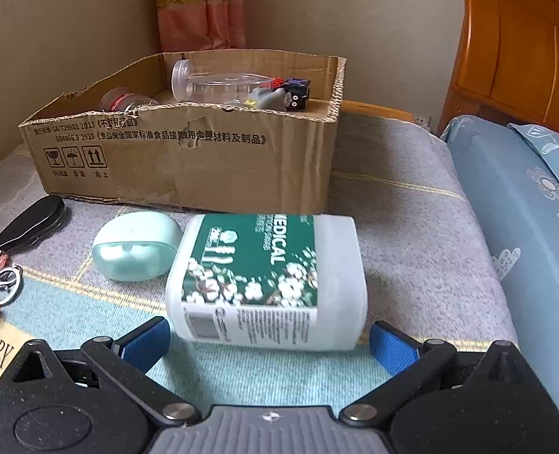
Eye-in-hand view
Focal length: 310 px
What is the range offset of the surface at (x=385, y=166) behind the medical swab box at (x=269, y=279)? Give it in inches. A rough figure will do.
Approx. 6 inches
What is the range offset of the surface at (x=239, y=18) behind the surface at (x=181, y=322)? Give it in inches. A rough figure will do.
Approx. 24 inches
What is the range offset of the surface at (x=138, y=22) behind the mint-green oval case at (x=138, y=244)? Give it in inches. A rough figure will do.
Approx. 18 inches
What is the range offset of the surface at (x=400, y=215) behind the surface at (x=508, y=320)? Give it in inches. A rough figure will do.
Approx. 3 inches
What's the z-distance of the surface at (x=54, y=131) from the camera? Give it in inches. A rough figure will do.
Approx. 7 inches
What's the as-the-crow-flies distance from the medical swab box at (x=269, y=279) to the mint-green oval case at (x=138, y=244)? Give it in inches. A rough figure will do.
Approx. 3 inches
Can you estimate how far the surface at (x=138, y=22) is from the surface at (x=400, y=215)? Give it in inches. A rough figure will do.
Approx. 32 inches
